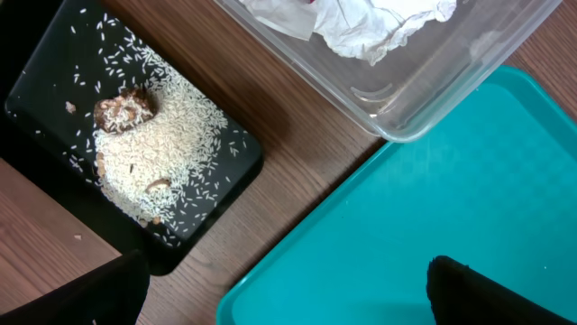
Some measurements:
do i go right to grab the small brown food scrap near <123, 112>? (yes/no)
No.
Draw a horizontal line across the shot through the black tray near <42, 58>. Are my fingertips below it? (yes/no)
Yes.
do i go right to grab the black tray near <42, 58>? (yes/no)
No.
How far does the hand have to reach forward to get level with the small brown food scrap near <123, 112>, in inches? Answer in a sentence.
Along where the gripper points, the separation between its tips and the small brown food scrap near <123, 112> is 8 in.
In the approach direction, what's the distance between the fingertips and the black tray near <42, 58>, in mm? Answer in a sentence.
Ignoring sideways offset, the black tray near <42, 58> is ahead of the fingertips along the tool axis by 253 mm.
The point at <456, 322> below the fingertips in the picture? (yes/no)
Yes.
